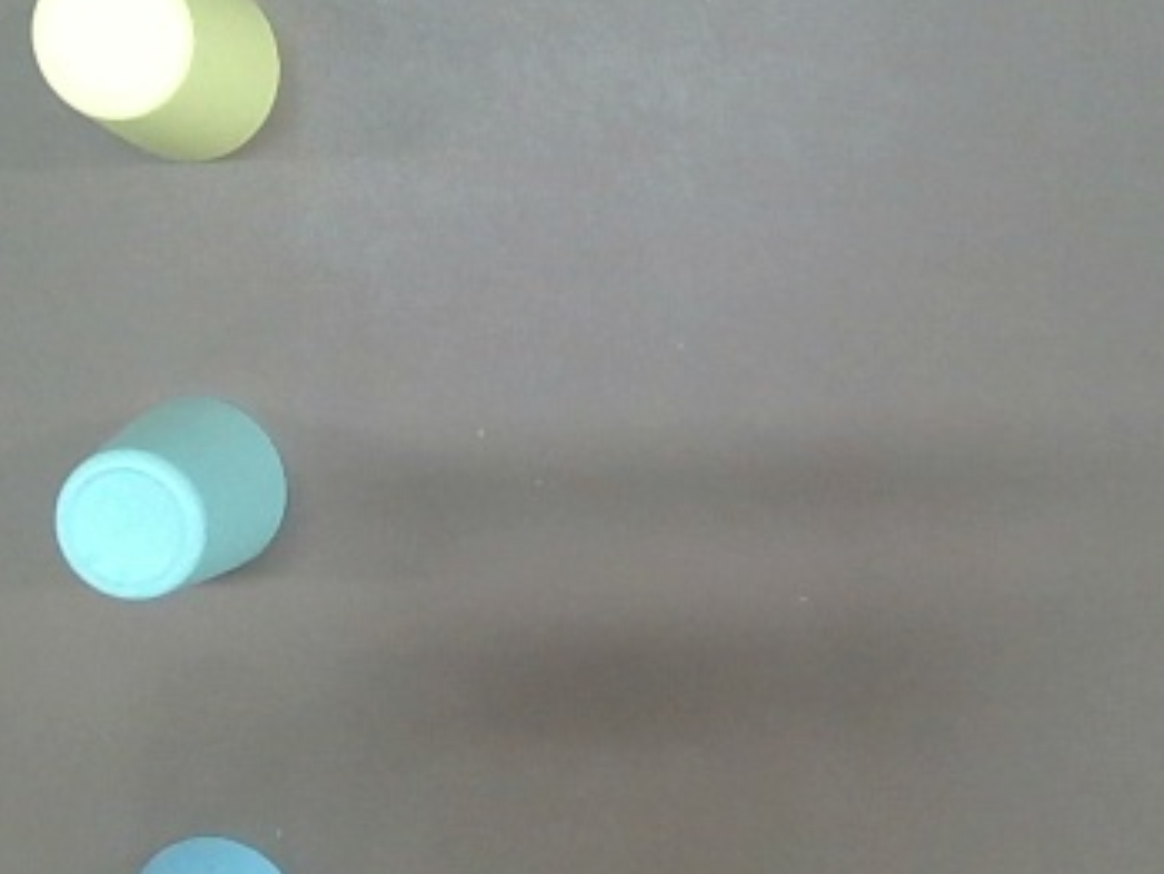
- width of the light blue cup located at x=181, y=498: 2.5 inches.
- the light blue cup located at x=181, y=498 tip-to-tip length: 3.8 inches.
